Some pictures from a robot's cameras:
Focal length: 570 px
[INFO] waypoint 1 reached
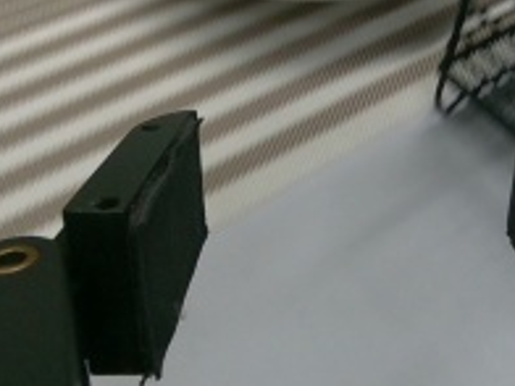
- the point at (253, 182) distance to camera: 23.0 cm
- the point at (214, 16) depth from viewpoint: 28.9 cm
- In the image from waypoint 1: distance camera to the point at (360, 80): 25.8 cm
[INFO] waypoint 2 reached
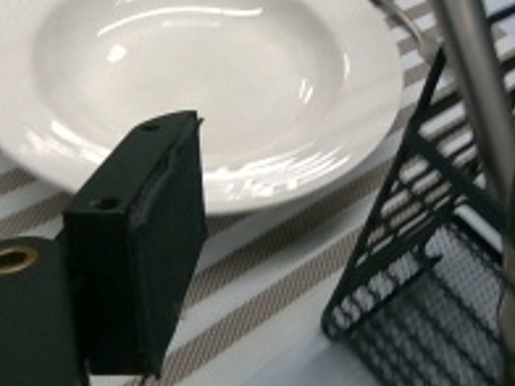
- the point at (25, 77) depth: 26.5 cm
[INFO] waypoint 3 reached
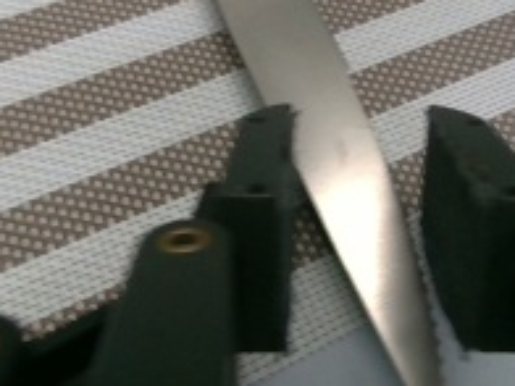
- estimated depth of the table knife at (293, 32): 11.5 cm
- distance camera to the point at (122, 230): 11.2 cm
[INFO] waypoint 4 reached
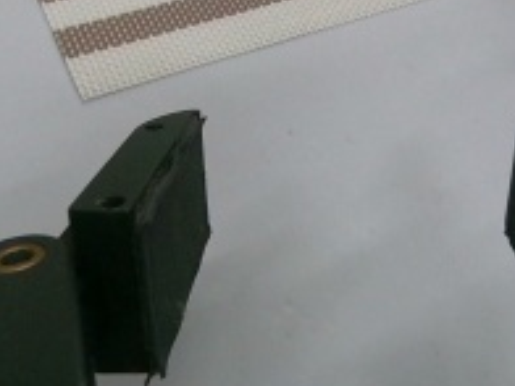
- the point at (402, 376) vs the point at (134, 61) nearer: the point at (402, 376)
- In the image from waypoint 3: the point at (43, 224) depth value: 11.3 cm
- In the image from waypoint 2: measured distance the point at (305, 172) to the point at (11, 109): 12.5 cm
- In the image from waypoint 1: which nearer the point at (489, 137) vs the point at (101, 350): the point at (101, 350)
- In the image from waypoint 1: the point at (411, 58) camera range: 26.4 cm
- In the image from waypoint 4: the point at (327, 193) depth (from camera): 14.1 cm
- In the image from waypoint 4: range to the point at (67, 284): 6.9 cm
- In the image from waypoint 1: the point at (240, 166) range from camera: 23.5 cm
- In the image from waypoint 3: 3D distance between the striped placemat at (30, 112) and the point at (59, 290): 3.9 cm
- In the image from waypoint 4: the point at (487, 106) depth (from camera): 15.8 cm
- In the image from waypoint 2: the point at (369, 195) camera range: 27.7 cm
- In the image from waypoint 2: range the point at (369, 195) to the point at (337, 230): 2.7 cm
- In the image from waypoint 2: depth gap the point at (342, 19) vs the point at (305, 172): 6.9 cm
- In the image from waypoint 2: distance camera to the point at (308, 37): 31.9 cm
